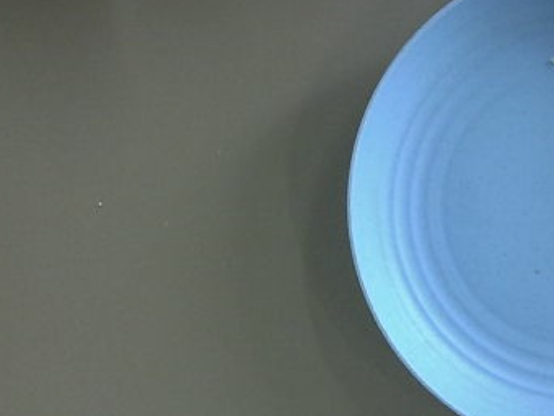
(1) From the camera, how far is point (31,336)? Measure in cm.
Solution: 37.6
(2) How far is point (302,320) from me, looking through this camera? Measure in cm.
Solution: 36.4
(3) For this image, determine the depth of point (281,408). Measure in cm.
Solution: 36.3
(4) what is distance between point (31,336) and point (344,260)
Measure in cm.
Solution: 15.4
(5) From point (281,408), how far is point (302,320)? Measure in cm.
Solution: 4.3
